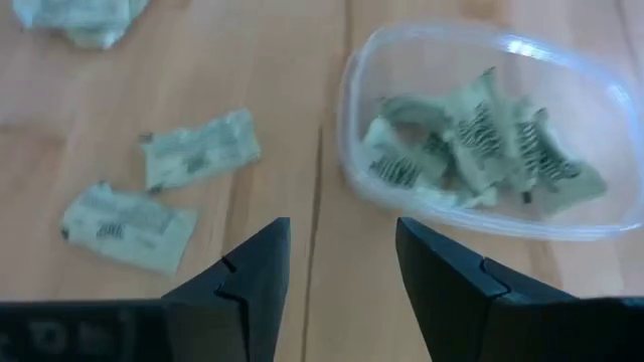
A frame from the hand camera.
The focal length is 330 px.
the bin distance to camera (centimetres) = 13.0
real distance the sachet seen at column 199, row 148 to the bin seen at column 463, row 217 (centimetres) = 12.9
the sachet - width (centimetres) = 2.7
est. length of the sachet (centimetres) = 5.7
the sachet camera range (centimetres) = 16.9
